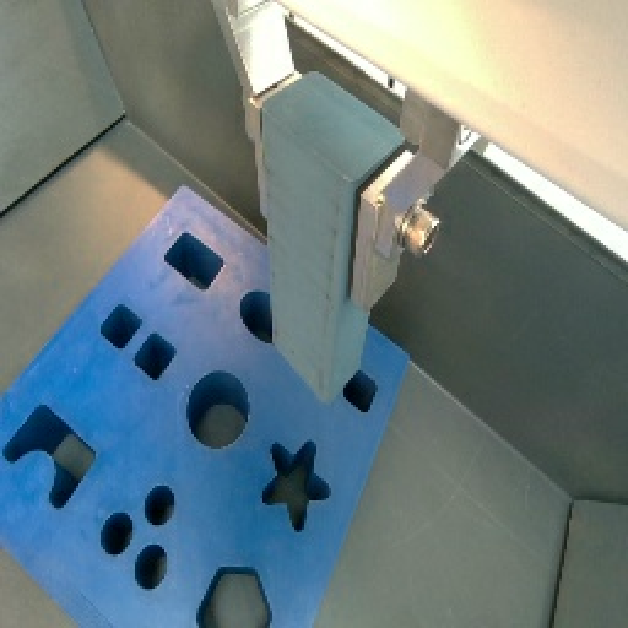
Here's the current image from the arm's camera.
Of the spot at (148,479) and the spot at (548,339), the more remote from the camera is the spot at (548,339).
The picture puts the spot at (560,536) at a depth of 32 cm.
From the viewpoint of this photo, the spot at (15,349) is 32 cm away.
